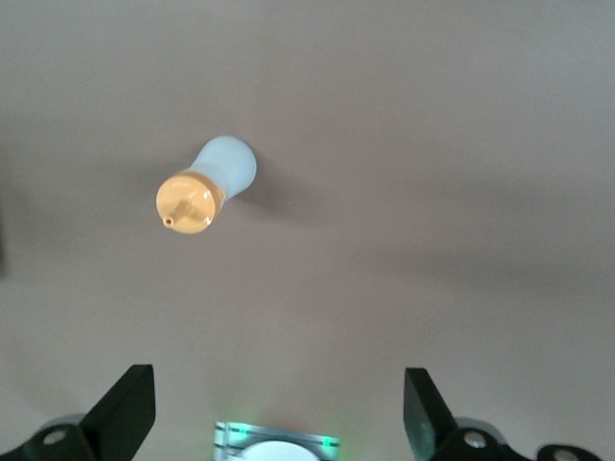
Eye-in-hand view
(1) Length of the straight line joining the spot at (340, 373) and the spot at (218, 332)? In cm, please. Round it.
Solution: ~19 cm.
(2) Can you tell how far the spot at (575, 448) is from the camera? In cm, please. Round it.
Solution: ~10 cm.
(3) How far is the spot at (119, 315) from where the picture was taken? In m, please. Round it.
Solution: ~0.61 m.
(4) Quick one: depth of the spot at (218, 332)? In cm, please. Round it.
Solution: ~61 cm.
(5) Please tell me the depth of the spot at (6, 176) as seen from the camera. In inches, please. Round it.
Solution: ~21 in.
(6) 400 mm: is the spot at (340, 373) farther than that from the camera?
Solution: Yes.
